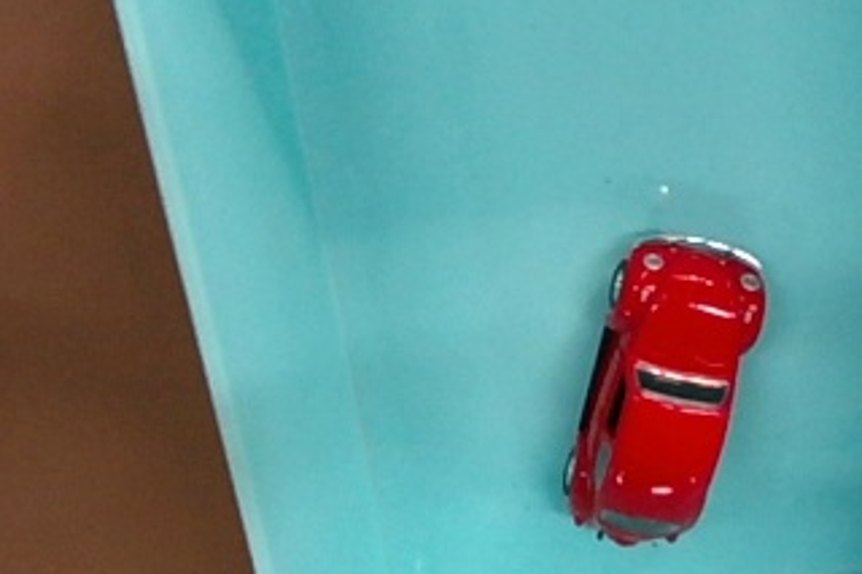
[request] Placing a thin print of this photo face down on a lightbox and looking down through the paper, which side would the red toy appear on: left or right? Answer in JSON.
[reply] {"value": "left"}
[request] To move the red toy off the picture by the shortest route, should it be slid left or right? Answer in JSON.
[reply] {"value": "right"}
